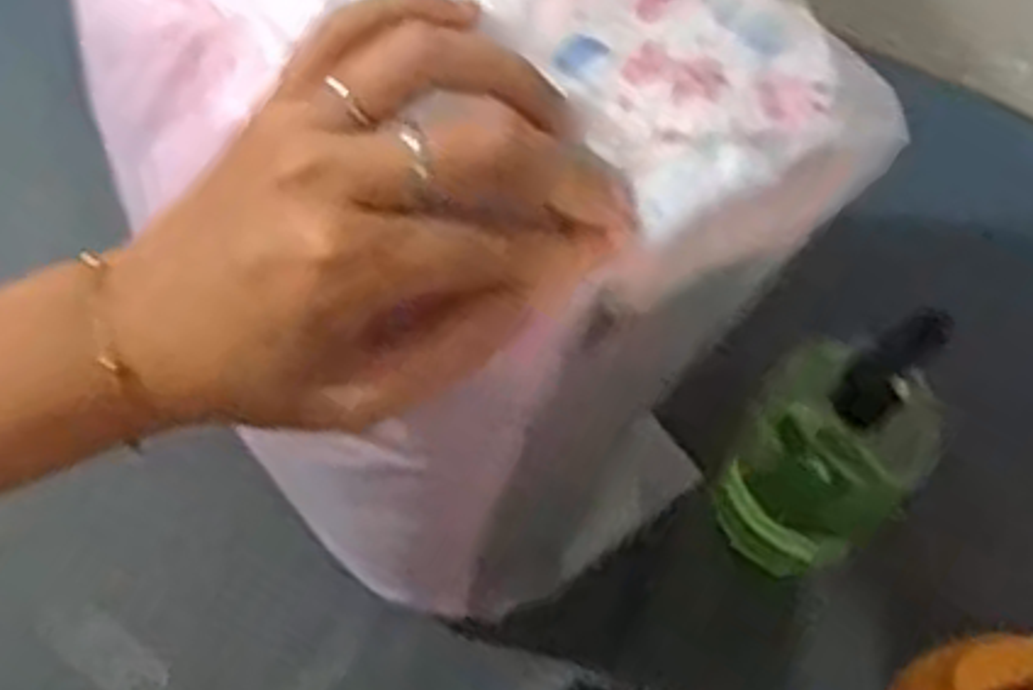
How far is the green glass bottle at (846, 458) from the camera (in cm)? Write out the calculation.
Opposite edges: (729, 548), (952, 324)
True size ≈ 13.6 cm
Size in pixels = √((952 - 729)² + (548 - 324)²) = 316 px
Focal length ≈ 1390 px
Distance from the camera = focal length · true size / size in pixels = 1390 · 13.6 / 316 = 59.8 cm
